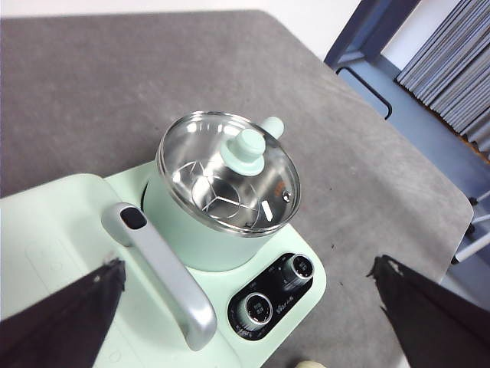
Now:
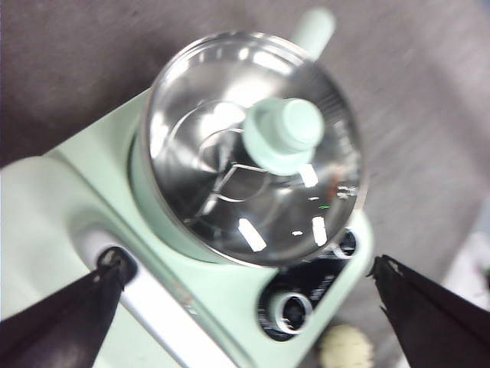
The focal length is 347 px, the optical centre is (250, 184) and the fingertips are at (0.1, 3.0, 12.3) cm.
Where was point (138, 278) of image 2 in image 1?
[146, 226]
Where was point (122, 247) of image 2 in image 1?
[137, 209]
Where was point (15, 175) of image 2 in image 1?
[74, 180]
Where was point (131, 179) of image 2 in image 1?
[143, 205]
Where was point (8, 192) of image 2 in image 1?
[67, 187]
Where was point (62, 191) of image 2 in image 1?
[102, 193]
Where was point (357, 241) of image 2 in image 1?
[312, 265]
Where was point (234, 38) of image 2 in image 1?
[215, 115]
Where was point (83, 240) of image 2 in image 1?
[113, 210]
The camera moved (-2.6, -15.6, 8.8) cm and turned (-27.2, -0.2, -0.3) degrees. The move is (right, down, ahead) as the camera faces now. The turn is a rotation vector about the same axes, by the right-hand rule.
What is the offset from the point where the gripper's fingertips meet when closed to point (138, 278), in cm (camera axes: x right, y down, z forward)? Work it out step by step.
Match in image 1: (146, 226)
Lens distortion: small
With the camera's turn undone = (146, 226) rotated by (27.2, 0.2, 0.3) degrees = (141, 55)
Disparity in y = 55 − 278 = -223 px
Pixels from centre = 55 − 184 = -129 px
Depth = (focal length × move down − pixels from centre × move ahead) / disparity = (347 × (-15.6) − (-129) × 8.8) / (-223) = (-5413.2 − (-1135.2)) / (-223) = -4278 / (-223) = 19.2 cm
Right of the camera = (x − centre x) × depth / focal length = (138 − 250) × 19.2 / 347 = -6.2 cm
Down from the camera = (y − centre y) × depth / focal length = (278 − 184) × 19.2 / 347 = 5.2 cm
From the fingertips = (right, down, depth) − fingertips = (-6.2, 5.2, 19.2) − (0.1, 3.0, 12.3) = (-6.3, 2.2, 6.9) cm
Between the fingers? no
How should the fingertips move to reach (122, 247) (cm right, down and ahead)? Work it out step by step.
Match in image 1: (137, 209)
Lens distortion: small
With the camera's turn undone = (137, 209) rotated by (27.2, 0.2, 0.3) degrees = (129, 36)
Disparity in y = 36 − 247 = -211 px
Pixels from centre = 36 − 184 = -148 px
Depth = (focal length × move down − pixels from centre × move ahead) / disparity = (347 × (-15.6) − (-148) × 8.8) / (-211) = (-5413.2 − (-1302.4)) / (-211) = -4110.8 / (-211) = 19.5 cm
Right of the camera = (x − centre x) × depth / focal length = (122 − 250) × 19.5 / 347 = -7.2 cm
Down from the camera = (y − centre y) × depth / focal length = (247 − 184) × 19.5 / 347 = 3.5 cm
From the fingertips = (right, down, depth) − fingertips = (-7.2, 3.5, 19.5) − (0.1, 3.0, 12.3) = (-7.3, 0.5, 7.2) cm
Between the fingers? no
